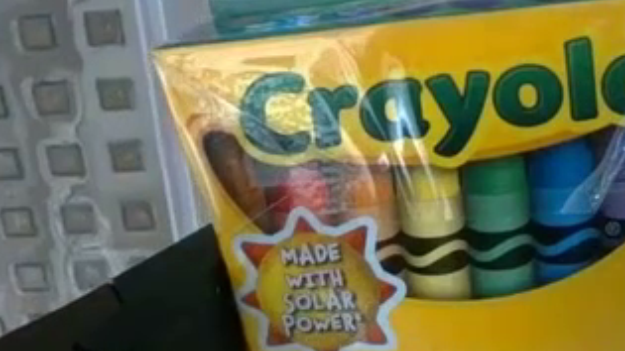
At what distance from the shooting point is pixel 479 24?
66 mm

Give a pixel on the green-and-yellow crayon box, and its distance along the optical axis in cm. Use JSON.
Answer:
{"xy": [469, 227], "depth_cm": 7.3}

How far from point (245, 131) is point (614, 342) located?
5.1 centimetres

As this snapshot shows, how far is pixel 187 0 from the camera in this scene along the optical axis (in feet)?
0.529

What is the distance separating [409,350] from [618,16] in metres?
0.046

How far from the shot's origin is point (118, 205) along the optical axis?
187mm

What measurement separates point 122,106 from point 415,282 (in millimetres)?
122

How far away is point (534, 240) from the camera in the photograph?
73mm

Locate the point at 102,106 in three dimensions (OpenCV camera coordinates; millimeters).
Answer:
(-55, -19, 178)

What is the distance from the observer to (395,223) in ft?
0.246

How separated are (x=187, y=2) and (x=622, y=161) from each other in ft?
0.397

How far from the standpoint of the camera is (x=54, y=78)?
179 mm

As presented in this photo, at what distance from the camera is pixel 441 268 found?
75 mm

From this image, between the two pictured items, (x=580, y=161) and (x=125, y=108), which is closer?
(x=580, y=161)

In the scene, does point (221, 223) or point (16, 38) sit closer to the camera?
point (221, 223)

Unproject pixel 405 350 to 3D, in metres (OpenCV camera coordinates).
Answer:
(0.012, 0.021, 0.080)

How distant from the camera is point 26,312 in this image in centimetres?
20.9
